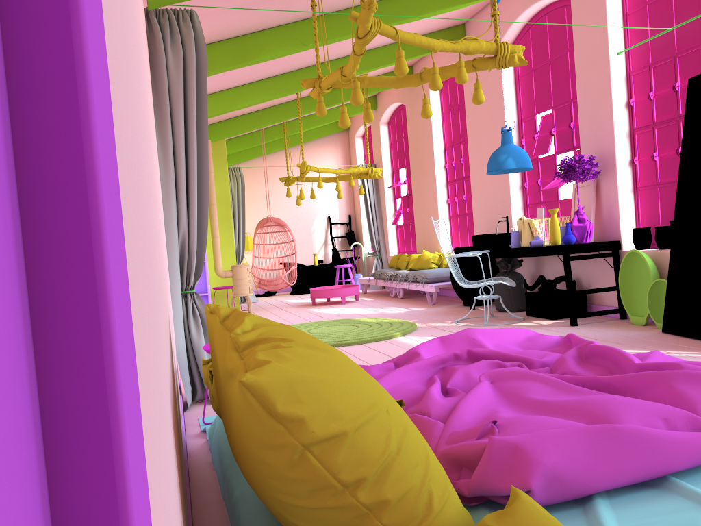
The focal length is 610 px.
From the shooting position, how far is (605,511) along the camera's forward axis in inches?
62.8

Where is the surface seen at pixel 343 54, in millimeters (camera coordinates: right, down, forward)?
(-89, -2958, 8334)

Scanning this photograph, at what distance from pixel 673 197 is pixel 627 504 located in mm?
4999

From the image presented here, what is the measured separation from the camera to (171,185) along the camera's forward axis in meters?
4.20

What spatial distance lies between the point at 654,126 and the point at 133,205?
652 cm

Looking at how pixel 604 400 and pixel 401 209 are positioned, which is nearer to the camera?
pixel 604 400

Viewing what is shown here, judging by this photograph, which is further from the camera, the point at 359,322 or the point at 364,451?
the point at 359,322

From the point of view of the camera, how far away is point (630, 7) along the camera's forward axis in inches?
242

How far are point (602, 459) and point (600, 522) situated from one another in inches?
7.6

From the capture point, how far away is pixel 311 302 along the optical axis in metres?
11.3

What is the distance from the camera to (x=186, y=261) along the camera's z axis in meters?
4.27

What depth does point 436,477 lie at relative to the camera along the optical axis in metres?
1.44

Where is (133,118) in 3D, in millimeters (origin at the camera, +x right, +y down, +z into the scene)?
(-226, -158, 634)

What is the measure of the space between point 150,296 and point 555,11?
7.84m

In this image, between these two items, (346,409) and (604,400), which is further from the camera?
(604,400)

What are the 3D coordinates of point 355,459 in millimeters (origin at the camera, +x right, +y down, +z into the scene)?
(11, 398, 1276)

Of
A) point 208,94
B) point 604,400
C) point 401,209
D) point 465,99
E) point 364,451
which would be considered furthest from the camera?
point 401,209

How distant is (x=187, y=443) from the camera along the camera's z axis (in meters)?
3.25

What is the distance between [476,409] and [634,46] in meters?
5.30

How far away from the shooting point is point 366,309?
30.5 feet

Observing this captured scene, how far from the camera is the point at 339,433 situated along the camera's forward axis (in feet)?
4.10

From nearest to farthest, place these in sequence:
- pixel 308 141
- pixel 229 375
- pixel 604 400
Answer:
pixel 229 375
pixel 604 400
pixel 308 141

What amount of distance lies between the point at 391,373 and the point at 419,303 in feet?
23.2
